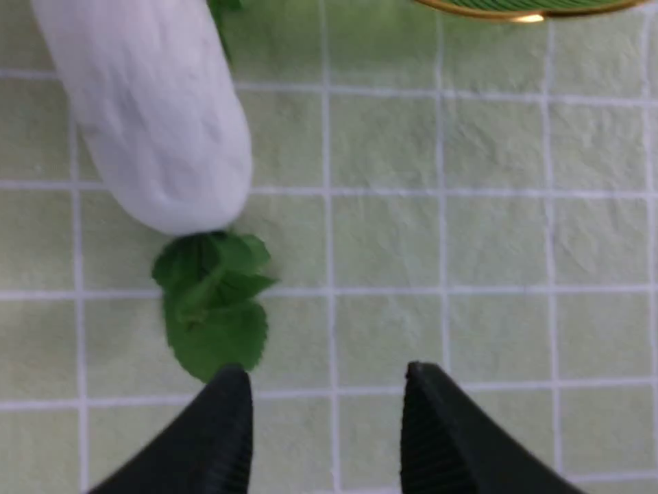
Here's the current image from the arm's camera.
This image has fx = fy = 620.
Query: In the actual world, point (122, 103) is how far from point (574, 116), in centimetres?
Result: 18.7 cm.
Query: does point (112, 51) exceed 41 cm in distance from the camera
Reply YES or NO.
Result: NO.
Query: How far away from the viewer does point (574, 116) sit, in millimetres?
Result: 270 mm.
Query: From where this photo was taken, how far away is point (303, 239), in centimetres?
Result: 24.6 cm.
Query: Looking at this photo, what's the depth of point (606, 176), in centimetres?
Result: 27.2 cm.
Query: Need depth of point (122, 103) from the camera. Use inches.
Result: 7.4 in.
